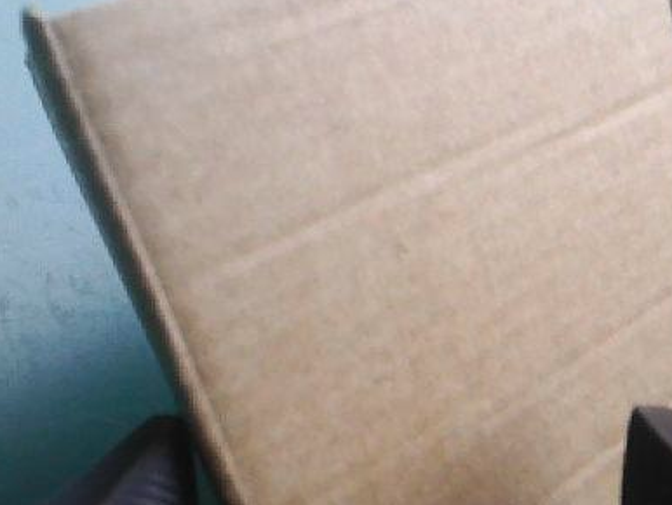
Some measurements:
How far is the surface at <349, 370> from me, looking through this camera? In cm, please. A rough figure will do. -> 12
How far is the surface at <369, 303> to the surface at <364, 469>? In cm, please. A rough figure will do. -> 2
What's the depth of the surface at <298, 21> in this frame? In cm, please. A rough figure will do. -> 11
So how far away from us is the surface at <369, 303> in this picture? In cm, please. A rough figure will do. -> 12
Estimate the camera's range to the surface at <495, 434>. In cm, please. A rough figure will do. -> 13
